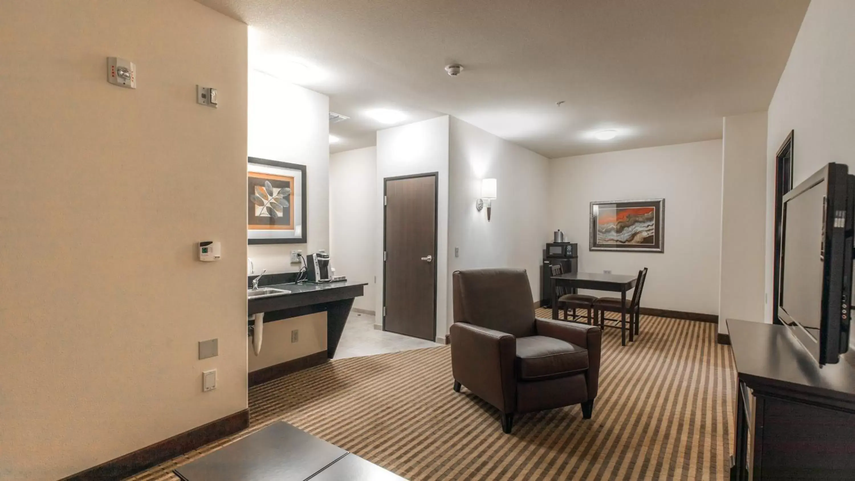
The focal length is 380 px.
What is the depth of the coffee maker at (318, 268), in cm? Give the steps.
Endpoints: (319, 251), (319, 282)
Real size ≈ 27.7 cm
Apparent size = 282 − 251 = 31 px
Distance from the camera = focal length × real size / apparent size = 380 × 27.7 / 31 = 339.5 cm
